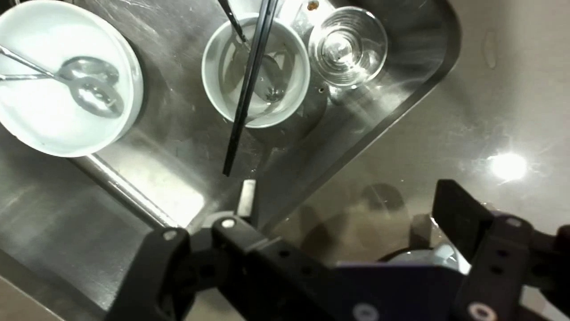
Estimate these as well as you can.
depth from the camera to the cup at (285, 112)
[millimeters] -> Looks like 339 millimeters.
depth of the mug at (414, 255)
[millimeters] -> Looks like 256 millimeters.
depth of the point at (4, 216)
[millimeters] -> Looks like 411 millimeters.
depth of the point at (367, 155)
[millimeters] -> Looks like 237 millimeters.
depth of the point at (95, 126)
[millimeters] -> Looks like 391 millimeters.
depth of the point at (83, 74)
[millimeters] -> Looks like 371 millimeters.
